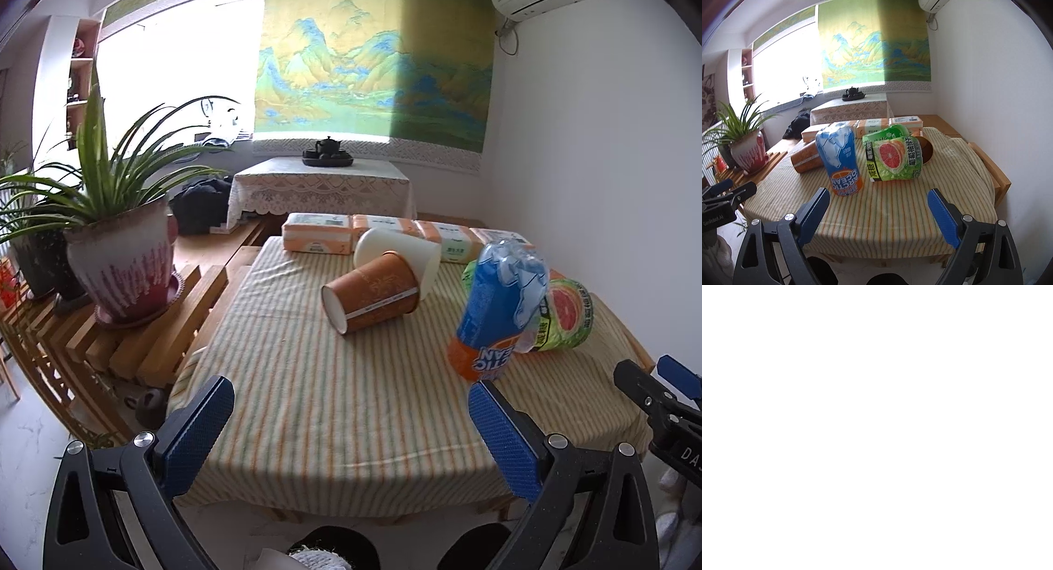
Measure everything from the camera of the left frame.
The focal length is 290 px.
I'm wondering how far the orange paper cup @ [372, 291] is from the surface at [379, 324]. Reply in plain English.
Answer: About 5.6 cm apart.
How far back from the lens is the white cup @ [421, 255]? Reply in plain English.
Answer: It's roughly 32.9 cm from the lens.
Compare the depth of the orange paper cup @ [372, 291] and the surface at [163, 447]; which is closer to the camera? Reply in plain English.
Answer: The surface at [163, 447] is in front.
